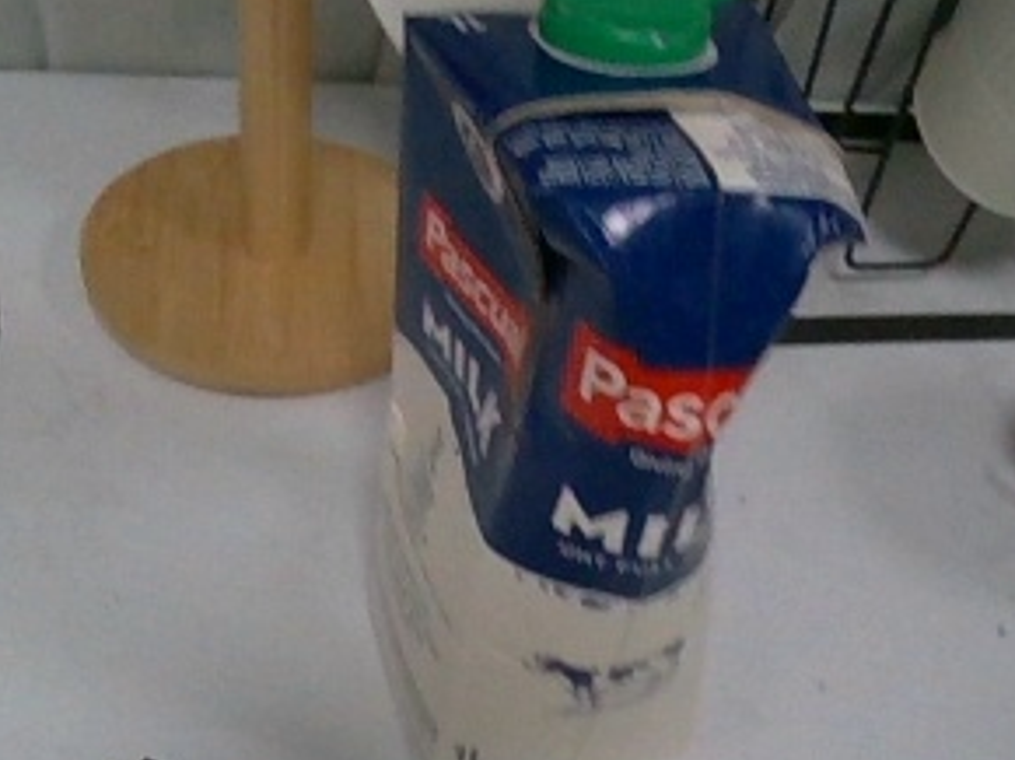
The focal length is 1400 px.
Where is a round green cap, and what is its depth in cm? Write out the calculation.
Location: (631, 15)
Endpoints: (544, 9), (712, 18)
Span in pixels = √((712 − 544)² + (18 − 9)²) = 168 px
Physical span ≈ 2.9 cm
Depth = focal length × physical span ÷ span in pixels = 1400 × 2.9 ÷ 168 = 24.2 cm
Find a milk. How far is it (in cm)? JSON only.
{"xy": [617, 225], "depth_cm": 20.9}
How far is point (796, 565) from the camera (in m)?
0.428
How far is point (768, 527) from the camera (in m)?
0.437
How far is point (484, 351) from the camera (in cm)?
27.2
